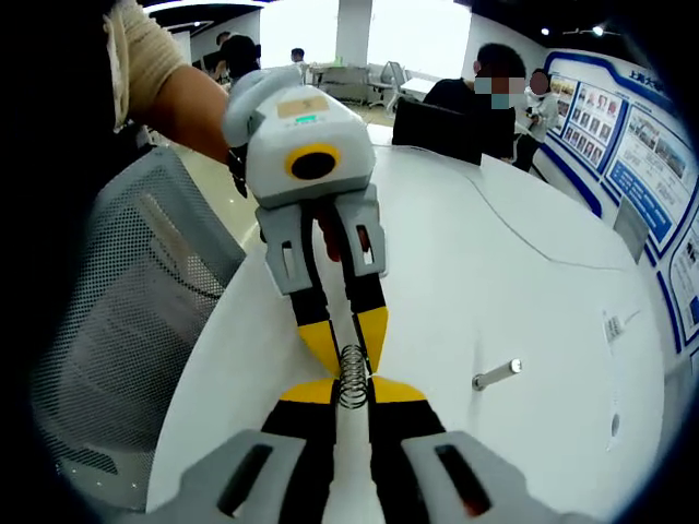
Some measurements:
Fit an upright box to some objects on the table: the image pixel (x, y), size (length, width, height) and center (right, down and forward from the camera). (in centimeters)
- silver metal cylinder: [481, 381], [1.5, 1.1, 5.7], [12.0, 9.4, 14.6] cm

